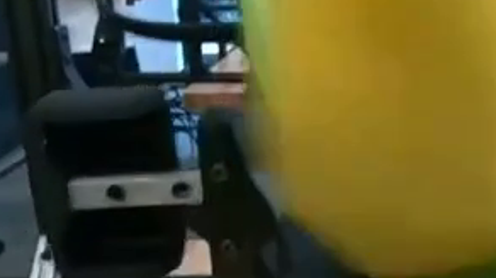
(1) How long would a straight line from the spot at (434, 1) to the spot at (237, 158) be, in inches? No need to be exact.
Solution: 4 inches
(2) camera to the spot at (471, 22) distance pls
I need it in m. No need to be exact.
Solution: 0.06 meters
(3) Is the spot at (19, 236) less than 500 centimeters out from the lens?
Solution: yes
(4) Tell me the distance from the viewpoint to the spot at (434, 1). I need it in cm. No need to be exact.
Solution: 6 centimeters
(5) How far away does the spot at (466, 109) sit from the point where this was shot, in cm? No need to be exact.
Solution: 6 centimeters
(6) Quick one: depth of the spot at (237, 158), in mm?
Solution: 170 millimeters
